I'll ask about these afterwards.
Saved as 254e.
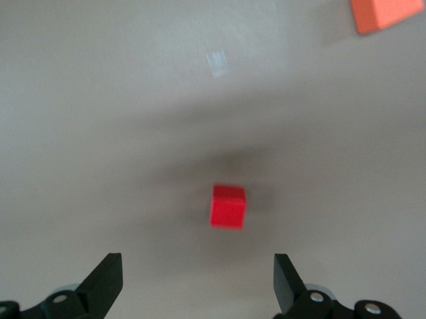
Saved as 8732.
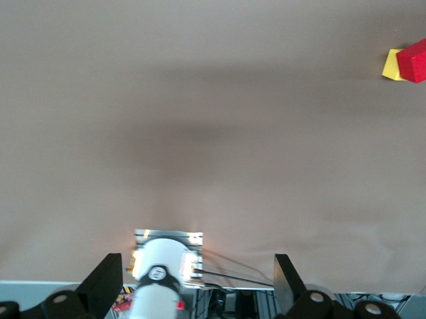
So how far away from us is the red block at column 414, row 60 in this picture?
16.6 inches

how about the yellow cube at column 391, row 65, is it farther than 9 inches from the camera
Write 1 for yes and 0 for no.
1

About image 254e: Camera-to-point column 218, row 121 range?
15.0 inches

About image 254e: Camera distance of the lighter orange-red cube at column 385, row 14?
11.5 inches

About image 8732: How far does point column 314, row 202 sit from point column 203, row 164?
12.6 inches

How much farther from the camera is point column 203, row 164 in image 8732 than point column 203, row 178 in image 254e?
8.6 inches

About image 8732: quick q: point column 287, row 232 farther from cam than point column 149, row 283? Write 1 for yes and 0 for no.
1

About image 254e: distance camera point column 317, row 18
13.2 inches

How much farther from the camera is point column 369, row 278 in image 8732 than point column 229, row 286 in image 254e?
14.9 inches

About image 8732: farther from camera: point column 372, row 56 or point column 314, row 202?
point column 314, row 202

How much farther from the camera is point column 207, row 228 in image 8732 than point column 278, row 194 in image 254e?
12.7 inches

